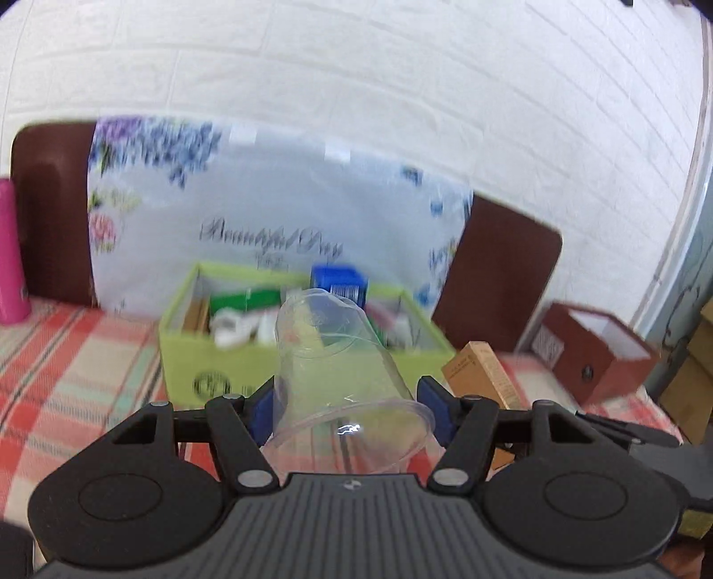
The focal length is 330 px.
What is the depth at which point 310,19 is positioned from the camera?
0.892 ft

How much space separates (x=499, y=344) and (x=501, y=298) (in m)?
0.099

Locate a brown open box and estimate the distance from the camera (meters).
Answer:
(597, 352), 0.430 meters

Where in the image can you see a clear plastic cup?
(339,365)

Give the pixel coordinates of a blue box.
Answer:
(341, 283)

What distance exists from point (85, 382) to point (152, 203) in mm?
214

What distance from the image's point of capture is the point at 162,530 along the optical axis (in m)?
0.040

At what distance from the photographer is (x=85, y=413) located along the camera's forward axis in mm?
231

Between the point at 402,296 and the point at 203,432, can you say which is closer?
the point at 203,432

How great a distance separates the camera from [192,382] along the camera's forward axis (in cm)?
26.7

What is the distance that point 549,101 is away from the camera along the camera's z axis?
0.362 metres

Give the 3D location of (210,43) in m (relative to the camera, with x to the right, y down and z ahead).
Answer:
(-0.160, -0.291, 0.263)

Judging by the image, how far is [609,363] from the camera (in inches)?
15.91

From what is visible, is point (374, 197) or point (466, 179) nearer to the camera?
point (374, 197)

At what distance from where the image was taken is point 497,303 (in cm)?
49.8

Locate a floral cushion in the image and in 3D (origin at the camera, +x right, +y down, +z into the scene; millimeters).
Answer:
(276, 205), at (-85, -109, 359)

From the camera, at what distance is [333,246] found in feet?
1.307

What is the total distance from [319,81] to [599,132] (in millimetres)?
475

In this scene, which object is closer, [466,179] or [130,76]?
[130,76]

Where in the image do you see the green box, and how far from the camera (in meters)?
(201, 356), 0.255 meters

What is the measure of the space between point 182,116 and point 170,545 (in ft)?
1.311

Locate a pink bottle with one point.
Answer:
(11, 254)

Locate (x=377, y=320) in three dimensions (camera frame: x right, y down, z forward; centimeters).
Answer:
(3.2, 2.4, 40.5)
